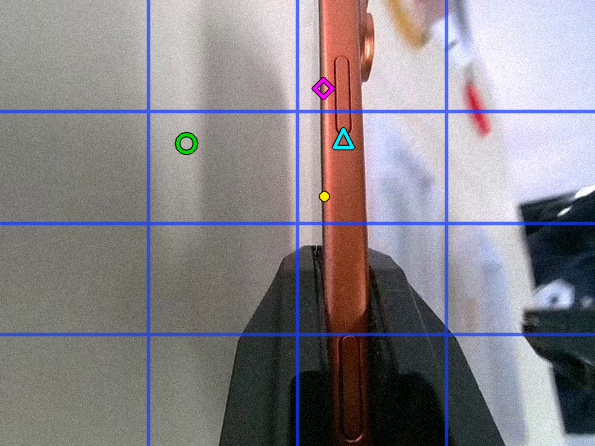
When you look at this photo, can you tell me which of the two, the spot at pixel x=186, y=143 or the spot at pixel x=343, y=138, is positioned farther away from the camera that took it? spot at pixel x=186, y=143
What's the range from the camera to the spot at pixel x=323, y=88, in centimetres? 8.5
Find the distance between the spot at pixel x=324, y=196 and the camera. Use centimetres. 7.8
